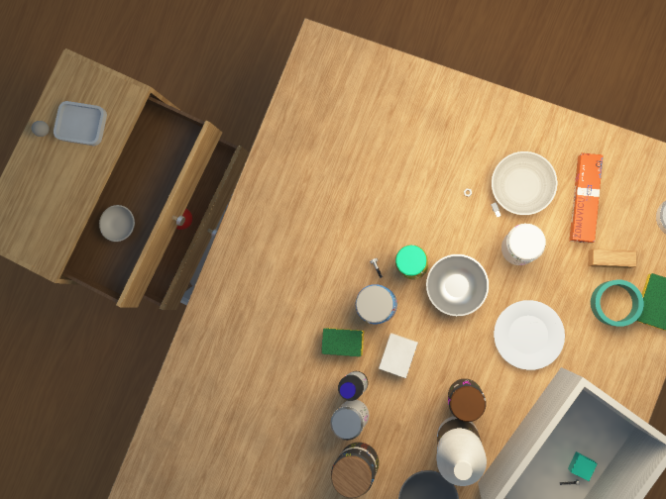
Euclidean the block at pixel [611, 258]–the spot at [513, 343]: 0.27 metres
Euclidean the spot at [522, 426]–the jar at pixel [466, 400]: 0.17 metres
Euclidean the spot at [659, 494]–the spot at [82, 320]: 1.88 metres
